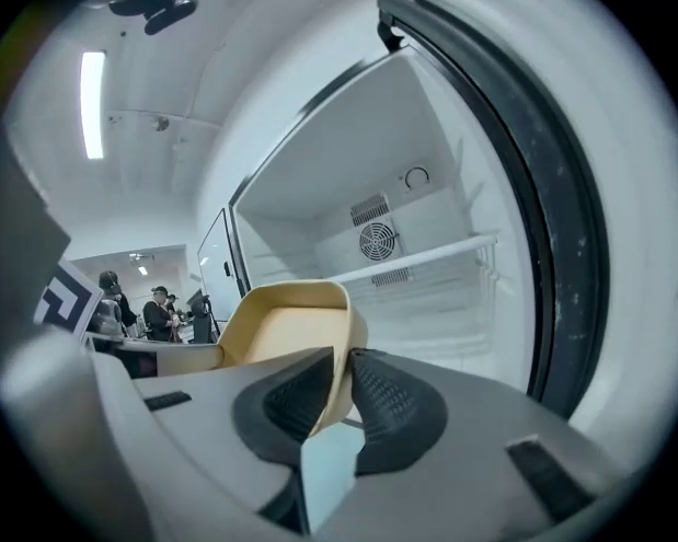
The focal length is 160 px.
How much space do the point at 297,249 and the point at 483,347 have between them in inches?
18.19

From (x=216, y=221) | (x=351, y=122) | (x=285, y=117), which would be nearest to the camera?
(x=351, y=122)

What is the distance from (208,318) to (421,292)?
4.607 ft

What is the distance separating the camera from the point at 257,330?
18.6 centimetres

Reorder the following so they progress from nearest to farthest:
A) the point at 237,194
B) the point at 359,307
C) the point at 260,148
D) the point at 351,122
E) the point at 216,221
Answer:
the point at 351,122 < the point at 237,194 < the point at 359,307 < the point at 260,148 < the point at 216,221

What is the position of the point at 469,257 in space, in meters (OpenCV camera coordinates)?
(0.233, -0.023, 0.250)

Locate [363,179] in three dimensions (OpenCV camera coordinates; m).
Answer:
(0.048, -0.185, 0.305)

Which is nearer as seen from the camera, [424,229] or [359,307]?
[424,229]

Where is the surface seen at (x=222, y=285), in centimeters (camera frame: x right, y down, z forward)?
(-104.9, 13.2, 132.3)

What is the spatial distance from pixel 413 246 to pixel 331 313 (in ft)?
0.780

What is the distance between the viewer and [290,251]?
382 mm

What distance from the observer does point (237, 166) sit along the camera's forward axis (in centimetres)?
116.2

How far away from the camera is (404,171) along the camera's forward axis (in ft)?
0.936

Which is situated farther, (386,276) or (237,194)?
(386,276)

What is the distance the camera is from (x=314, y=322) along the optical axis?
0.505 feet

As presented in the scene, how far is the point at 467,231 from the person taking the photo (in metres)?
0.238

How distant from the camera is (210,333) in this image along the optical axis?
1.018 meters

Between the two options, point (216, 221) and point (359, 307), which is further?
point (216, 221)

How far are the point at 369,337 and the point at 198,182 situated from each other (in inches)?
123.14

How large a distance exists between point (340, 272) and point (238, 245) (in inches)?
9.59

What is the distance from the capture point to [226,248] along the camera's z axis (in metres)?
1.133

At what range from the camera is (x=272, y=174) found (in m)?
0.232

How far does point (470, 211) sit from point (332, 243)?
310 millimetres
